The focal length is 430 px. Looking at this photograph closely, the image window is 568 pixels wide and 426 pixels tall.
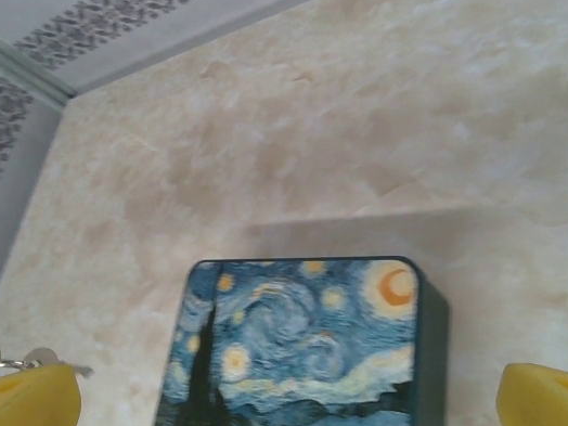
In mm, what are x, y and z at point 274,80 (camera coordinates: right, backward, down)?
(-10, -474, -146)

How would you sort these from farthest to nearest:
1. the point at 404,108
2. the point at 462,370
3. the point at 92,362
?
the point at 92,362, the point at 404,108, the point at 462,370

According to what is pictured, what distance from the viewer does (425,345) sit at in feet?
0.720

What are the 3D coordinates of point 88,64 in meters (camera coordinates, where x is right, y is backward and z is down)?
(-0.335, -0.734, -0.254)

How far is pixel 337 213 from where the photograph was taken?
360mm

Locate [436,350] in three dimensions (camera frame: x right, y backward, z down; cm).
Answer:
(8.8, -24.2, 7.9)

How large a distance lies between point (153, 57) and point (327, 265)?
0.544 metres

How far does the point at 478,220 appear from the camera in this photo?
293 mm

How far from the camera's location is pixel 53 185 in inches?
26.45

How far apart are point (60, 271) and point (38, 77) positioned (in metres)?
0.404

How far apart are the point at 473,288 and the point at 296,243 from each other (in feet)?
0.487

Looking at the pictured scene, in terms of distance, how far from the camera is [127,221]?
0.522 metres

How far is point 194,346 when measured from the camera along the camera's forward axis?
0.948 ft

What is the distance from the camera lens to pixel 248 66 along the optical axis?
511 mm

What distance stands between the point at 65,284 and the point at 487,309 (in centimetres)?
49.3

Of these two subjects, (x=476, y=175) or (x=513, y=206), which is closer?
(x=513, y=206)

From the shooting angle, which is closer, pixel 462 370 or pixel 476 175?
pixel 462 370

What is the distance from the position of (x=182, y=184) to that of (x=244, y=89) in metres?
0.131

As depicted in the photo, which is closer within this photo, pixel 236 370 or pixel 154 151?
pixel 236 370

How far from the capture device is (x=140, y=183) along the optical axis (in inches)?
21.17

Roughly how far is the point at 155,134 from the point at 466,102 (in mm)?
387

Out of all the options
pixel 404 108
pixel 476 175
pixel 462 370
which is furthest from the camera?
pixel 404 108

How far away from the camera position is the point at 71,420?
9.1 centimetres
